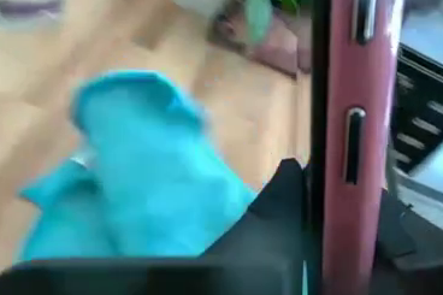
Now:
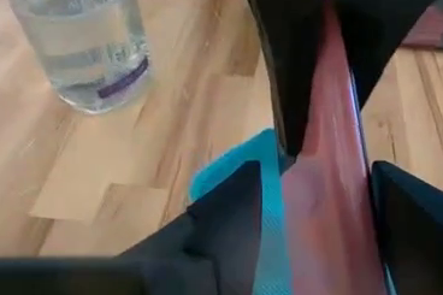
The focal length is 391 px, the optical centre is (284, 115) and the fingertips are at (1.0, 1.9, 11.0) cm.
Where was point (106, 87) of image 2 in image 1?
[9, 5]
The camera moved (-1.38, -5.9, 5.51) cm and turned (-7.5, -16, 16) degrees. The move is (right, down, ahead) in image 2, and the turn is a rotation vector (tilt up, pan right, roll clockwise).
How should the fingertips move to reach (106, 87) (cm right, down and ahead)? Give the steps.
Same point in image 1: (9, 5)
Lens distortion: small
Without the rotation = (9, 5) rotated by (7.5, 16, -16) degrees = (119, 27)
Parallax in y = 27 − 87 = -60 px
Pixels from centre = 27 − 115 = -88 px
Depth = (focal length × move down − pixels from centre × move ahead) ÷ parallax = (391 × (-5.9) − (-88) × 5.51) ÷ (-60) = (-2306.9 − (-484.88)) ÷ (-60) = -1822.02 ÷ (-60) = 30.4 cm
Right of the camera = (x − centre x) × depth ÷ focal length = (106 − 284) × 30.4 ÷ 391 = -13.8 cm
Down from the camera = (y − centre y) × depth ÷ focal length = (87 − 115) × 30.4 ÷ 391 = -2.2 cm
From the fingertips = (right, down, depth) − fingertips = (-13.8, -2.2, 30.4) − (1.0, 1.9, 11.0) = (-14.8, -4.1, 19.4) cm
Between the fingers? no
